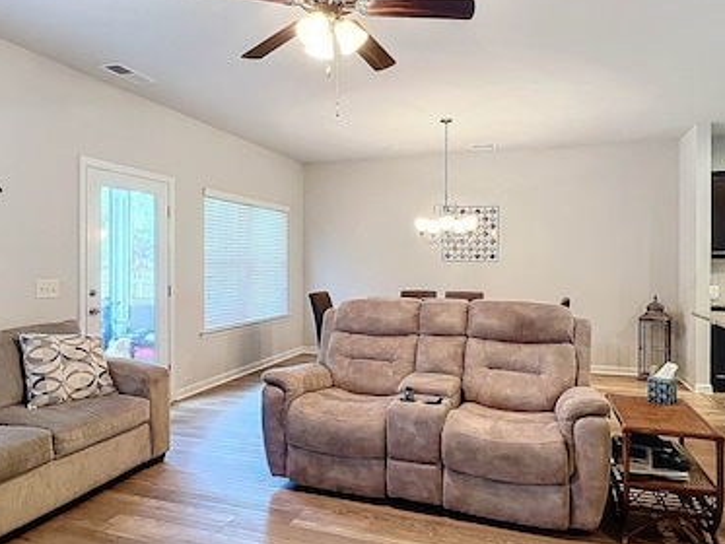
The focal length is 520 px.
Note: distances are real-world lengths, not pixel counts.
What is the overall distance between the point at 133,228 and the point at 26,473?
235cm

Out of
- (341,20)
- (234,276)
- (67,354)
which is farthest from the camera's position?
(234,276)

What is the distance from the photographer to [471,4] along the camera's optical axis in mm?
2049

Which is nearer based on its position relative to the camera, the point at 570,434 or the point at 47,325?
the point at 570,434

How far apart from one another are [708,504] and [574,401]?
88 centimetres

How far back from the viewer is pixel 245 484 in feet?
10.5

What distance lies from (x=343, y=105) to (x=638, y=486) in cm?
357

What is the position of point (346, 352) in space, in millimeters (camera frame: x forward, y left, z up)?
(3662, 106, -551)

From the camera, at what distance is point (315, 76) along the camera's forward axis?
152 inches

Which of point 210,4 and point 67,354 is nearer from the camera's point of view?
point 210,4

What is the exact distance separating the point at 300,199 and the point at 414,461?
511 cm

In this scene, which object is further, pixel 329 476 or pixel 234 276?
pixel 234 276

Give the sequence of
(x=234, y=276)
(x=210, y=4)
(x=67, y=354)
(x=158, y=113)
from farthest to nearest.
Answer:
(x=234, y=276)
(x=158, y=113)
(x=67, y=354)
(x=210, y=4)

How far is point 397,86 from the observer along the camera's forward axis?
4.06 metres

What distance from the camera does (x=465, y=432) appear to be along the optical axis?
275cm

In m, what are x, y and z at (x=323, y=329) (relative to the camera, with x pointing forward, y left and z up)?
(3.88, 0.28, -0.41)

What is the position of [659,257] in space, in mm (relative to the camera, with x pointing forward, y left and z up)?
(5953, -3397, 178)

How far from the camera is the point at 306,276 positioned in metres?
7.53

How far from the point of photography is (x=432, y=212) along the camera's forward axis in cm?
684

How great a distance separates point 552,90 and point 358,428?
302cm

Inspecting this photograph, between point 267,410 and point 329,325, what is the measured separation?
870 millimetres

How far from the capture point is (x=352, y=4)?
7.37ft

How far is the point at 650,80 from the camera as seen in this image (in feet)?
12.7
